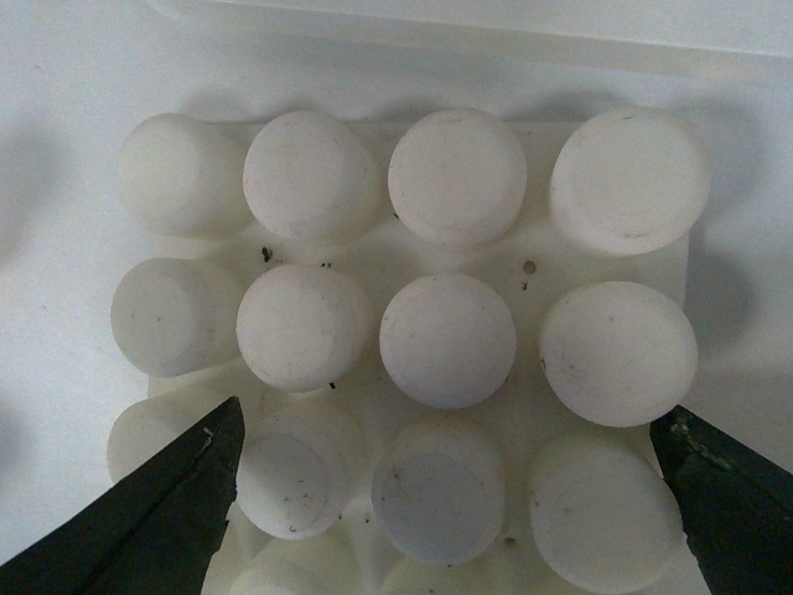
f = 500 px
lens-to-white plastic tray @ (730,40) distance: 9.6 cm
